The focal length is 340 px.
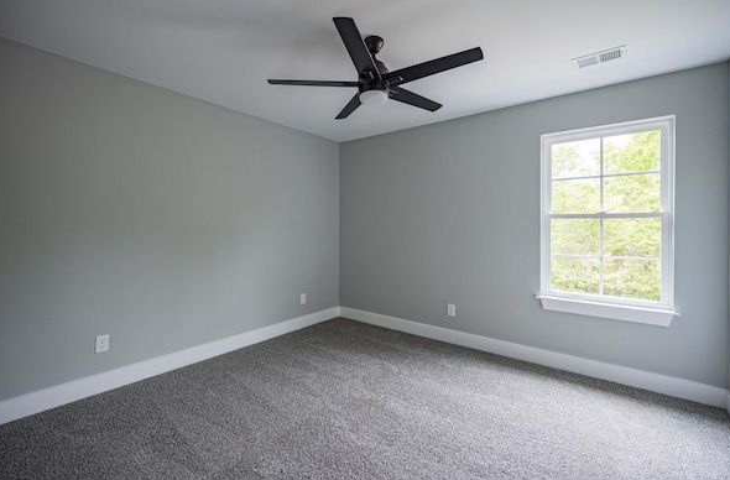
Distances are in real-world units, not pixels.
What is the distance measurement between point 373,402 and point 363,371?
0.54 m

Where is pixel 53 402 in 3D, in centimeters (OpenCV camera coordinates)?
(-217, 114, 240)

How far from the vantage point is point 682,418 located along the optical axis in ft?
7.32

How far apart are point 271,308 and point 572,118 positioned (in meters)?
3.62

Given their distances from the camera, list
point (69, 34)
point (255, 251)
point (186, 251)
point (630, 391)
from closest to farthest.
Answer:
point (69, 34)
point (630, 391)
point (186, 251)
point (255, 251)

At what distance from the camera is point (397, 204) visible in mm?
4185

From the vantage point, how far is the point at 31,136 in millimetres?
2329

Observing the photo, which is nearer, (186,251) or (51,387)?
(51,387)

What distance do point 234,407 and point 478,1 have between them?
2.98 m

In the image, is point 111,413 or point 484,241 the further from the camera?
point 484,241

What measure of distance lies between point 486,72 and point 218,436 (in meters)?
3.15

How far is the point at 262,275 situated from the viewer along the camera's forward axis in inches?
151

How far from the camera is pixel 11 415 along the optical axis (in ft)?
7.32

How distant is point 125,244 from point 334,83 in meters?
2.14

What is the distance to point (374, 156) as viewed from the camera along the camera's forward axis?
14.4 ft

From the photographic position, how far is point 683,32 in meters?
2.02

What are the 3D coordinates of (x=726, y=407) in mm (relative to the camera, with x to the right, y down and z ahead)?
(2561, 1185, 2326)

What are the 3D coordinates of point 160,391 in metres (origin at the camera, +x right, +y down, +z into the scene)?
(-1.58, 1.17, 2.63)

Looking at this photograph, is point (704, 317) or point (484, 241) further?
point (484, 241)

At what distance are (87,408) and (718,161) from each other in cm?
480

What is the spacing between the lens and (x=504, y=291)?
11.1ft

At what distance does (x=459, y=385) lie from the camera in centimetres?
274

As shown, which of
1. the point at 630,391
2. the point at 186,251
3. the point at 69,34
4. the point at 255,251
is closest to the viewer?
the point at 69,34
